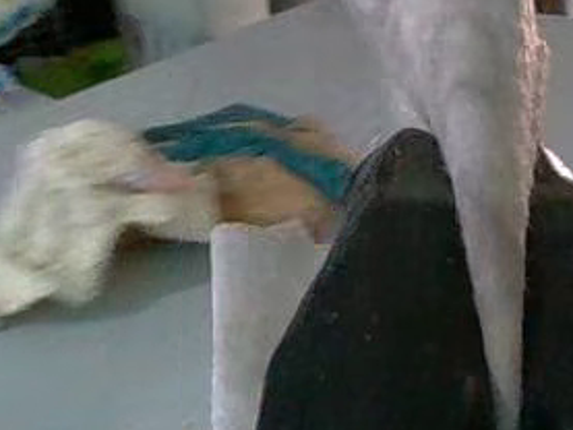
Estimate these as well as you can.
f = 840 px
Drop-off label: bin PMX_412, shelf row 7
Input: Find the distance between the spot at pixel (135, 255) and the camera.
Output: 42.9 cm
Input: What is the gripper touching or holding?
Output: a greyish-white cloth-like material
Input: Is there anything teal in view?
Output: Yes, there is a teal strip of material in view.
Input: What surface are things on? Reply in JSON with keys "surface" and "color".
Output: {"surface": "flat tabletop", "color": "grey"}
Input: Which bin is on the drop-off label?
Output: The drop-off label gives bin PMX_412.
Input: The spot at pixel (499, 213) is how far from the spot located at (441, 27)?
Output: 2.3 cm
